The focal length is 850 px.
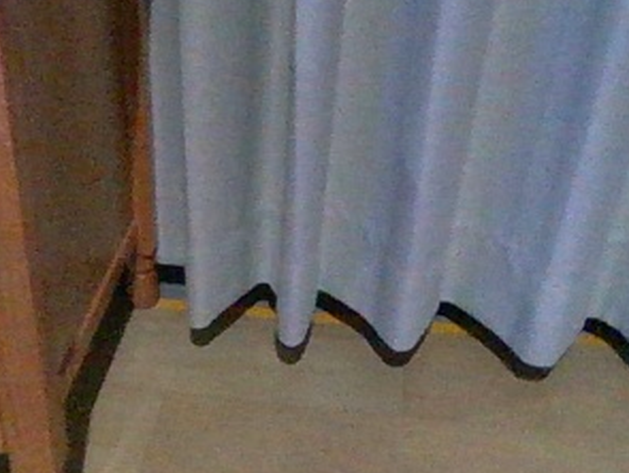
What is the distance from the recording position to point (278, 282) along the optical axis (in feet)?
3.111

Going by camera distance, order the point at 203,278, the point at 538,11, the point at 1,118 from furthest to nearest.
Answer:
the point at 203,278 → the point at 538,11 → the point at 1,118

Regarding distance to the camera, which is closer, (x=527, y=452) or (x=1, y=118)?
(x=1, y=118)

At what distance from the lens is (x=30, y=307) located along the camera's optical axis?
57.9 cm

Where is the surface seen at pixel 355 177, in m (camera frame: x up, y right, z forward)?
(0.061, 0.040, 0.900)

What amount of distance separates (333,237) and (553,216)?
0.746 feet

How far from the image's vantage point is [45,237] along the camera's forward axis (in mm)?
596

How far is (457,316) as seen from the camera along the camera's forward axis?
104.7 centimetres

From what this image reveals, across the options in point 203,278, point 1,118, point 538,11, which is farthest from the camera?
point 203,278

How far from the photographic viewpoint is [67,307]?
67.4 centimetres

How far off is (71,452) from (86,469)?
2.9 centimetres

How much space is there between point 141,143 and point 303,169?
18.4 centimetres

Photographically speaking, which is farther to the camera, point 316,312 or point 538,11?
point 316,312

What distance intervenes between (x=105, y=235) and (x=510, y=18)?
42.6cm

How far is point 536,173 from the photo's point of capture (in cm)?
87.5

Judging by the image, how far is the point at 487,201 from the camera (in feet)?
2.955

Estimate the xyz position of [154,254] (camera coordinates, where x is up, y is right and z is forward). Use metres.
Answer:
(-0.022, -0.193, 1.009)

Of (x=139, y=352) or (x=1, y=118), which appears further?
(x=139, y=352)

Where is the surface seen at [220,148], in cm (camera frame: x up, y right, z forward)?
(9.0, -9.7, 86.9)

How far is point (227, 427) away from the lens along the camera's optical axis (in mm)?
861

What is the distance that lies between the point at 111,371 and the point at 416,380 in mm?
336

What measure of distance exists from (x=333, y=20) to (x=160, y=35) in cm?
18.8

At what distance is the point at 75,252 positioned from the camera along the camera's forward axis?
27.08 inches
